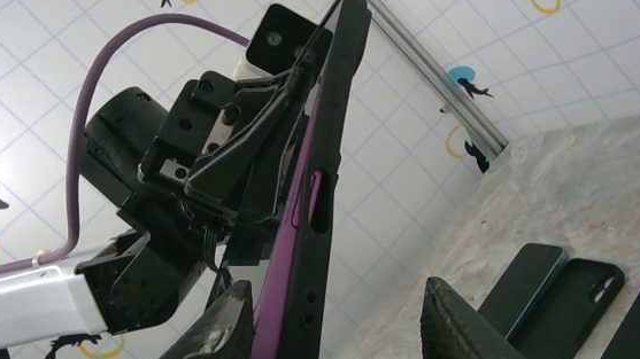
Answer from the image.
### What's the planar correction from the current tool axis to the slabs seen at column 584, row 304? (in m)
right by 0.243 metres, then down by 0.263 metres

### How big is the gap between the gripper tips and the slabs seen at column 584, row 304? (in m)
0.438 metres

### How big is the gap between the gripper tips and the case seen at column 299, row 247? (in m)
0.019 metres

